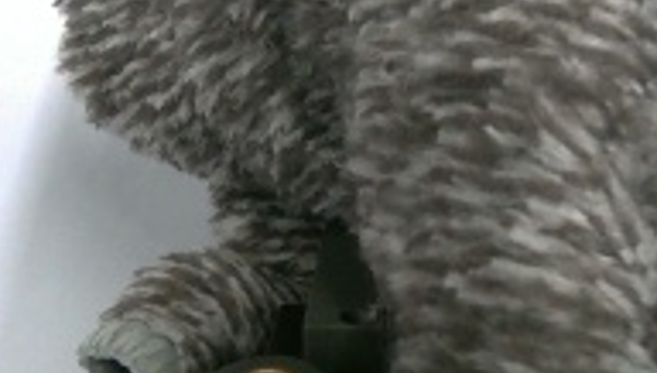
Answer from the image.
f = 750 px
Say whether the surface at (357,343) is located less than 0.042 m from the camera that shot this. No
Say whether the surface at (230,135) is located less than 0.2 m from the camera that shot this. Yes
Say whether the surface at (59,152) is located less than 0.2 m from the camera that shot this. Yes
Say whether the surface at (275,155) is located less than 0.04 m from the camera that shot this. No
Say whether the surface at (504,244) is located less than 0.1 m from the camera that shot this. Yes
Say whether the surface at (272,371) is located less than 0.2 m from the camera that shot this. Yes
